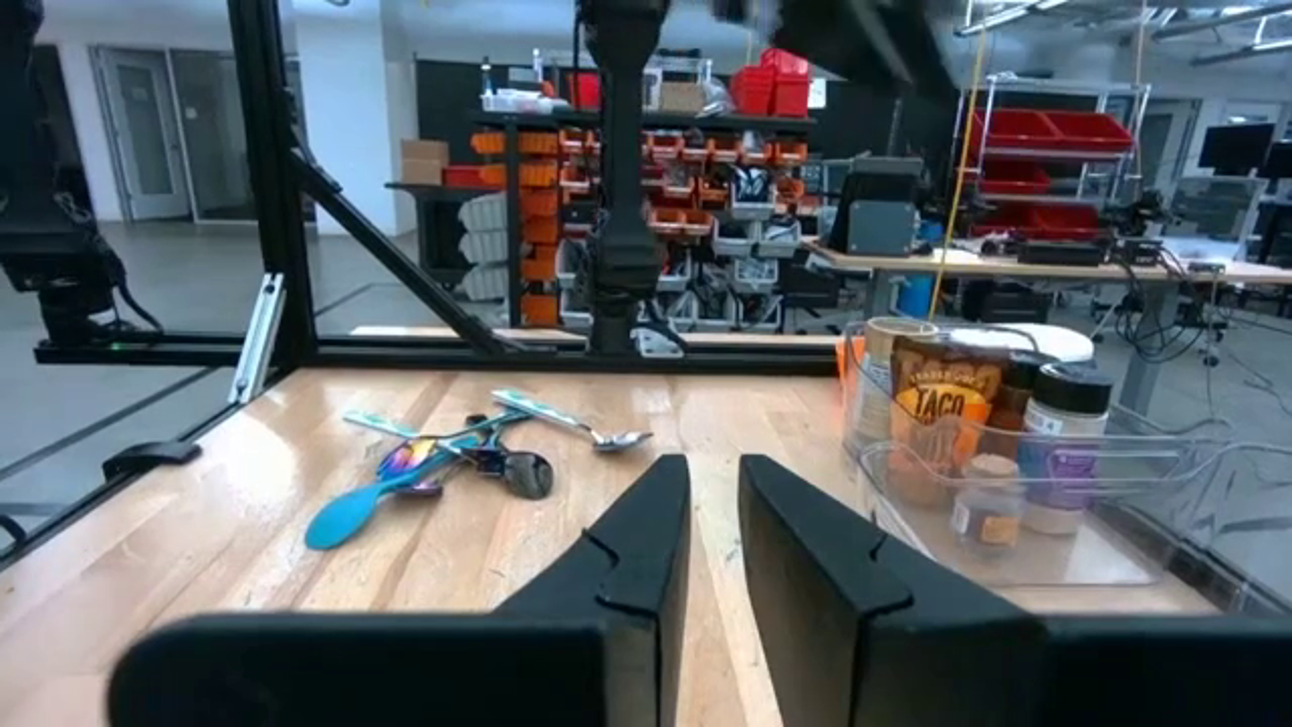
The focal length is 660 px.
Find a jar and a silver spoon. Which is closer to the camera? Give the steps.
Jar: pixel (1070, 400), depth ≈ 42.2 cm
Silver spoon: pixel (513, 400), depth ≈ 63.1 cm
Comparison: 42.2 < 63.1
Closer: jar
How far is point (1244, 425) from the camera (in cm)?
268.8
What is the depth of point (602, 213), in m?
0.717
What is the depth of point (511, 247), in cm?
257.4
